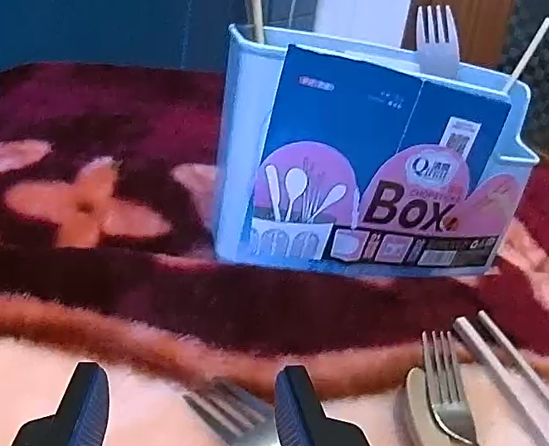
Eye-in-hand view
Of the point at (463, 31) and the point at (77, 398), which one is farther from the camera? The point at (463, 31).
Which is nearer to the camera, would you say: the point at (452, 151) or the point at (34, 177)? The point at (452, 151).
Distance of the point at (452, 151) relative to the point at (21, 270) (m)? 0.227 m.
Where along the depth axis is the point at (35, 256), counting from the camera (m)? 0.245 m.
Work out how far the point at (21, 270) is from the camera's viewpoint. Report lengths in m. 0.233 m.
